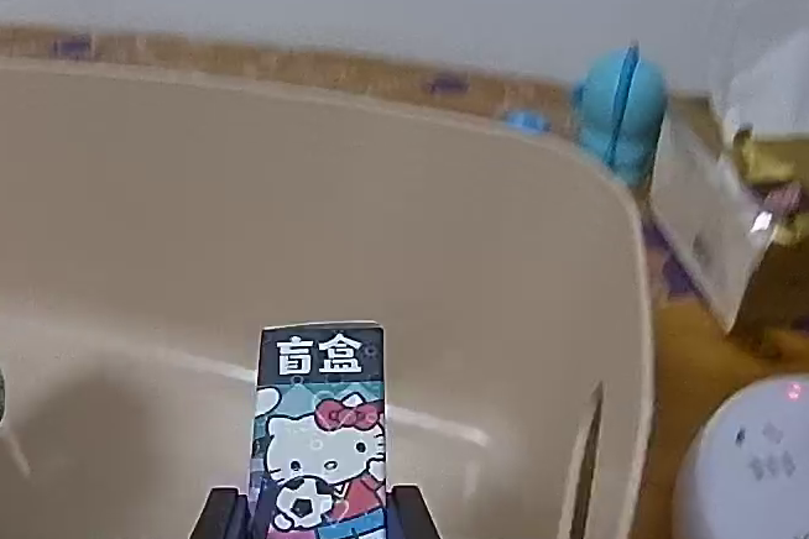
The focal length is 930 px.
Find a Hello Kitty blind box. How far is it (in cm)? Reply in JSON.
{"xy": [321, 376], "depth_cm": 15.3}
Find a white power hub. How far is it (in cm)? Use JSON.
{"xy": [767, 498], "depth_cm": 26.0}
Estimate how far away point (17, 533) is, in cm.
29.3
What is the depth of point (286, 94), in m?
0.275
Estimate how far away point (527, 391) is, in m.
0.292
